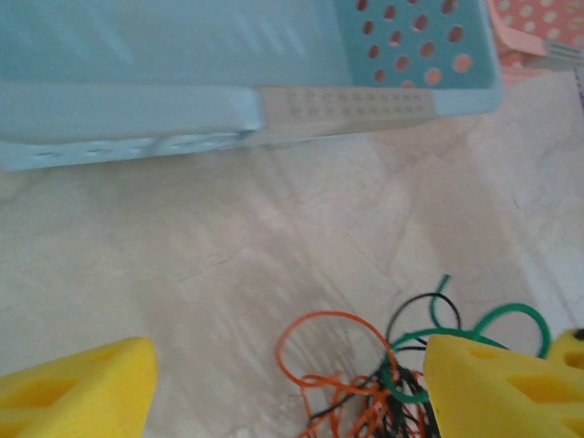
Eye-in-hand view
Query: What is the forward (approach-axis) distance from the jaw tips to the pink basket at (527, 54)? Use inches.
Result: 6.4 in
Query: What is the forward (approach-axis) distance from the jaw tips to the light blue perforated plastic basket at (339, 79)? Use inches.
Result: 6.8 in
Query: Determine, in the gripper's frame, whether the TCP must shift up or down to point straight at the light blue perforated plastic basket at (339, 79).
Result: Up
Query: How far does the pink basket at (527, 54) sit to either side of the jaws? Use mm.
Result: Right: 142 mm
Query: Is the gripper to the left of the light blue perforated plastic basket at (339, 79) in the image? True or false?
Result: True
